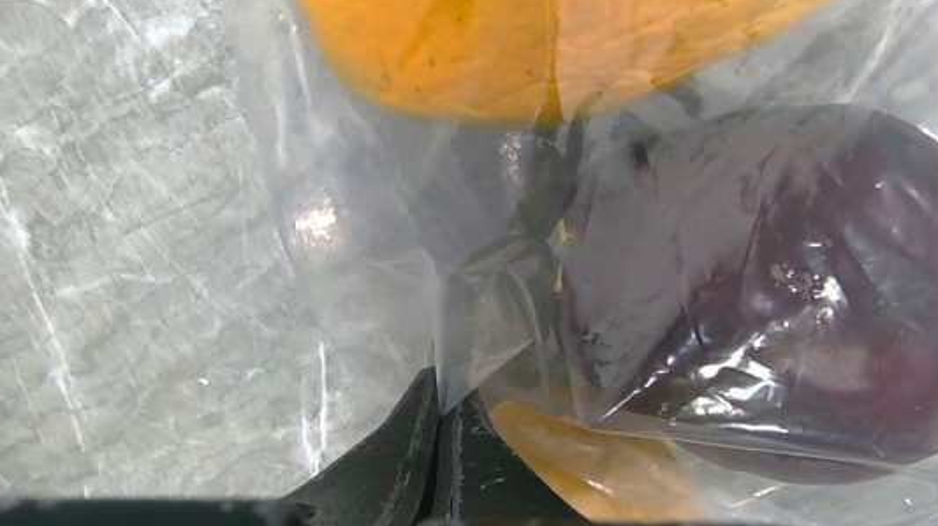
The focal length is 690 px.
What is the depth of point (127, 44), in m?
0.147
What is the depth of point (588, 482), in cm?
16.4
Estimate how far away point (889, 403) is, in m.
0.130
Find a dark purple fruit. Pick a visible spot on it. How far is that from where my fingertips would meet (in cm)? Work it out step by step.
Where the fingertips would meet: pixel (448, 389), depth ≈ 14.9 cm
Dark purple fruit: pixel (789, 275), depth ≈ 12.8 cm
Ahead = object depth - fingertip depth = 12.8 - 14.9 = -2.1 cm
Right of the fingertips ≈ 6.4 cm
Down from the fingertips ≈ -2.4 cm
Distance = √(ahead² + right² + down²) = √((-2.1)² + 6.4² + (-2.4)²) = 7.2 cm
